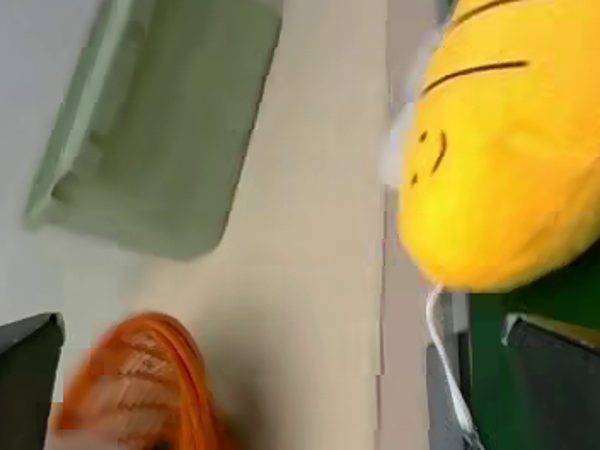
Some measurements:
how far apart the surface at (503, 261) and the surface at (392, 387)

13.2 cm or so.

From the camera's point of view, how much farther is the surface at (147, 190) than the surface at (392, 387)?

Close to 20.1 cm.

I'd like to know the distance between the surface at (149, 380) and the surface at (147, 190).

Straight line: 14.9 cm.

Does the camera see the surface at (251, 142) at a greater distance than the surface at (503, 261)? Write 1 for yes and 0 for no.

1

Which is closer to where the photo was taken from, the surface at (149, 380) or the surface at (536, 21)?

That's the surface at (536, 21).

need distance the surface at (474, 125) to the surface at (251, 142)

Best guess: 38.7 cm.

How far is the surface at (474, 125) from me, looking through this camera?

About 18.3 cm.

